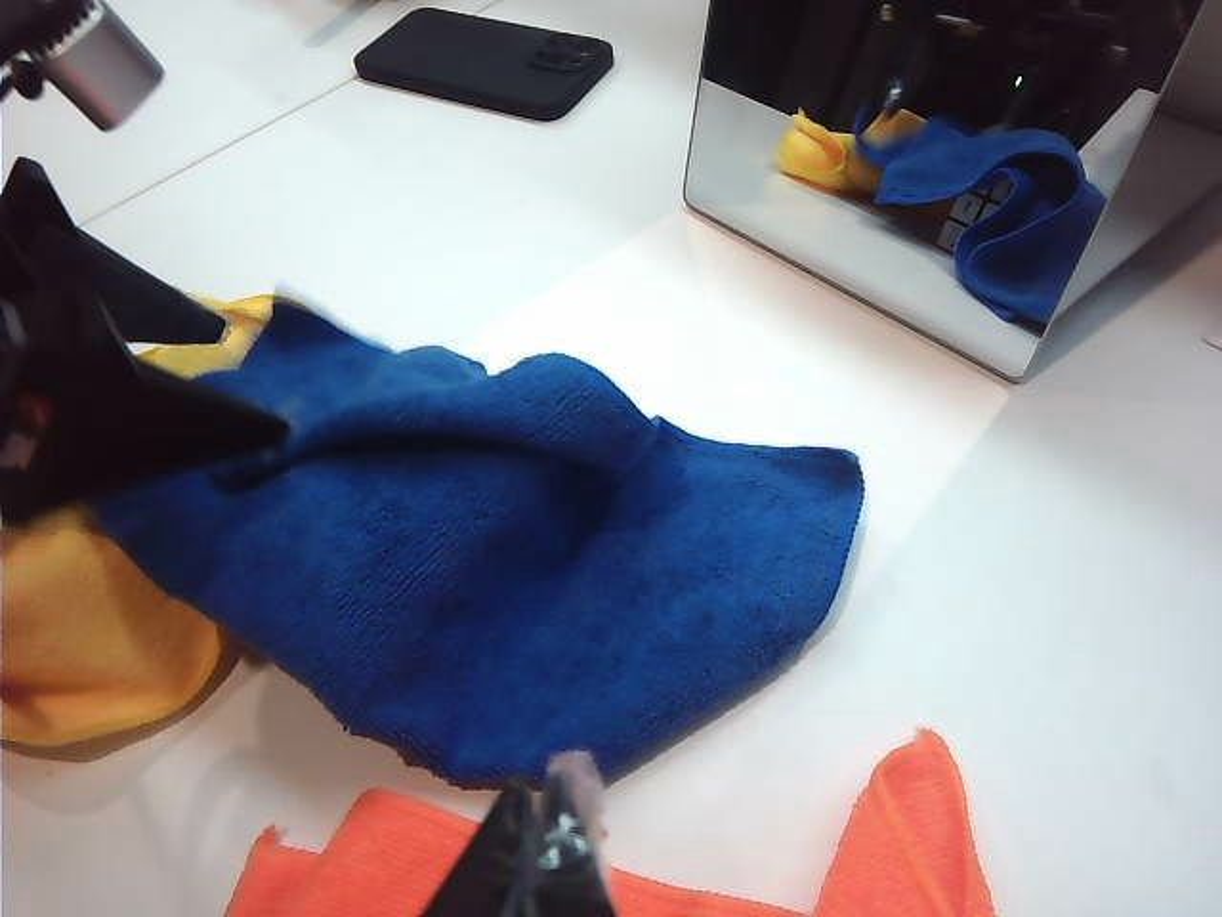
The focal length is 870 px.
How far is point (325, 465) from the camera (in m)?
0.288
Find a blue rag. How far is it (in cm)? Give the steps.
Location: (506, 568)
Opposite edges: (397, 748), (530, 359)
Size in the image = sqrt((530 - 397)^2 + (748 - 359)^2) = 411 px
Physical size ≈ 13.1 cm
Distance from the camera = focal length * physical size / size in the image = 870 * 13.1 / 411 = 27.7 cm
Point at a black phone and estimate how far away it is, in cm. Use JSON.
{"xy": [510, 67], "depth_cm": 54.7}
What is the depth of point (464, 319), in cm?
42.4
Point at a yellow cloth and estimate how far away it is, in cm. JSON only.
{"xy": [107, 654], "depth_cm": 29.9}
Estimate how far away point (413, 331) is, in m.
0.423
